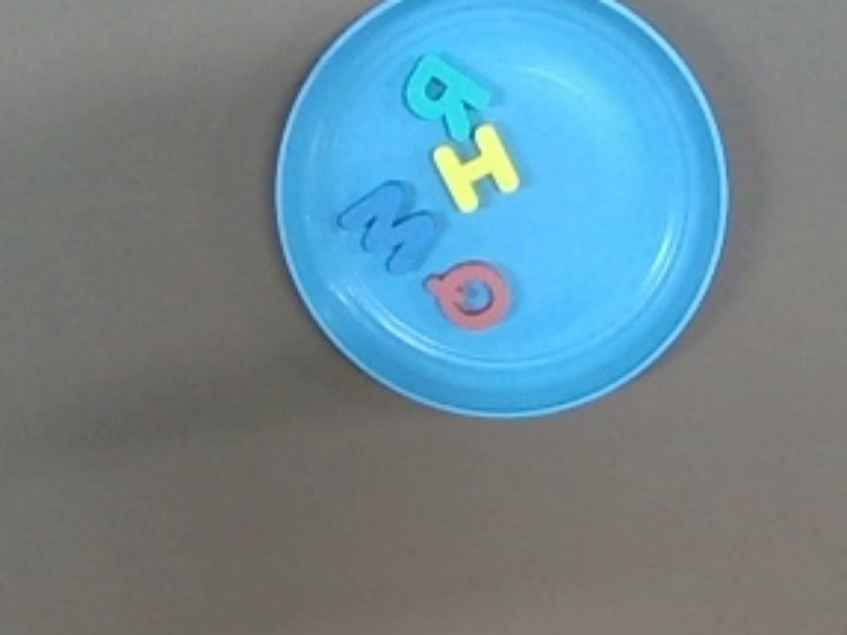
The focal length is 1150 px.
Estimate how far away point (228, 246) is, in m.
0.53
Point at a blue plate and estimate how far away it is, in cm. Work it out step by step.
Position in the image: (500, 187)
Opposite edges: (278, 193), (727, 193)
Apparent size = 727 - 278 = 449 px
Physical size ≈ 19.5 cm
Distance from the camera = focal length * physical size / apparent size = 1150 * 19.5 / 449 = 49.9 cm
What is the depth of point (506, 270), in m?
0.53
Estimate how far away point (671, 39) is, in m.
0.49
